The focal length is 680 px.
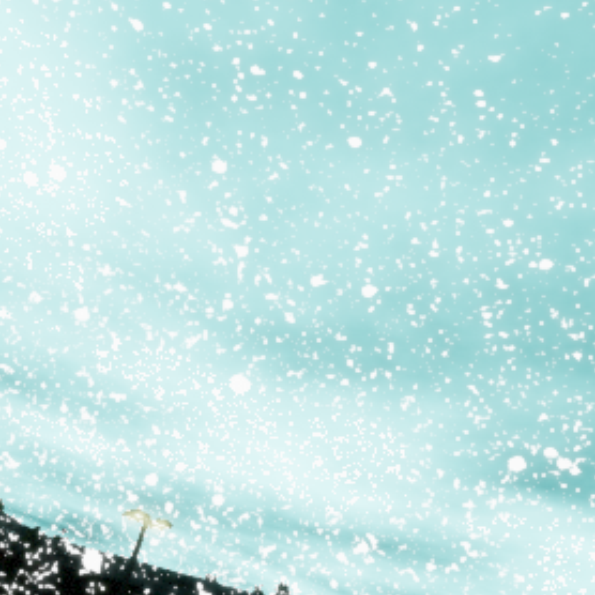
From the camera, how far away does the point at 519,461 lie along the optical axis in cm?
730

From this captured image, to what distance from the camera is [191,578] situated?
52.5 metres

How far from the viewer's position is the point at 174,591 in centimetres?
5225

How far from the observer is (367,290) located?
26.0 ft
